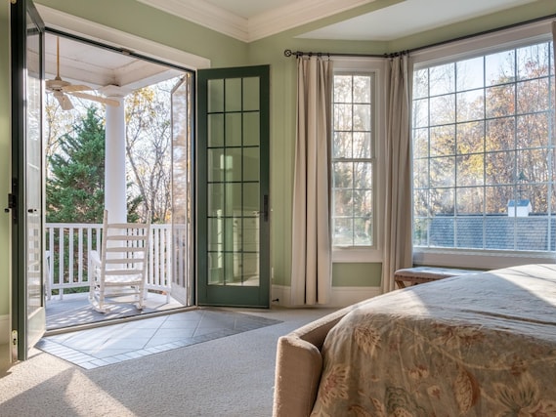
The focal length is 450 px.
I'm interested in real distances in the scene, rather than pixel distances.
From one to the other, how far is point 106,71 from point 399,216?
3963 mm

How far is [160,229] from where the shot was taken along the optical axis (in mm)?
5720

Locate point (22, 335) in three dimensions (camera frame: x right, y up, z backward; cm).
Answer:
(-152, -76, -268)

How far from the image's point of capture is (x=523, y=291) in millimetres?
1419

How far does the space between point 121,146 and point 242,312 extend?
2860 millimetres

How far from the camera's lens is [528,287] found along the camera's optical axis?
1.49 m

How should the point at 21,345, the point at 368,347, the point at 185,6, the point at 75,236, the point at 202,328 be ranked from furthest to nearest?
the point at 75,236
the point at 185,6
the point at 202,328
the point at 21,345
the point at 368,347

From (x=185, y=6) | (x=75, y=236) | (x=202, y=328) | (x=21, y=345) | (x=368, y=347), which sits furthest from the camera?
(x=75, y=236)

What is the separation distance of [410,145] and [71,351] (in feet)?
11.0

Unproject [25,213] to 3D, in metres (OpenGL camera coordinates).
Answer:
(-1.51, -0.03, -2.69)

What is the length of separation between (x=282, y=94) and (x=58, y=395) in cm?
351

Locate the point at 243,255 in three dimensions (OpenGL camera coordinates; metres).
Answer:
(-0.34, -0.47, -4.49)

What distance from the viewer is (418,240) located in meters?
4.43

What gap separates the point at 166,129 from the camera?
8491 mm

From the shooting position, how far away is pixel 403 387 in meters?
1.02

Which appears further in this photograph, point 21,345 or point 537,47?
point 537,47

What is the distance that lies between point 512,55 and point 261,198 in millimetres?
2602

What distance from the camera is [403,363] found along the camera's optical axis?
1.03 m

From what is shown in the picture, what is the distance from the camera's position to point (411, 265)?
14.1ft

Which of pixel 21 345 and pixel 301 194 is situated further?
pixel 301 194

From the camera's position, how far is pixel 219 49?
4.72 meters

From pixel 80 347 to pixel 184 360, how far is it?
2.74ft
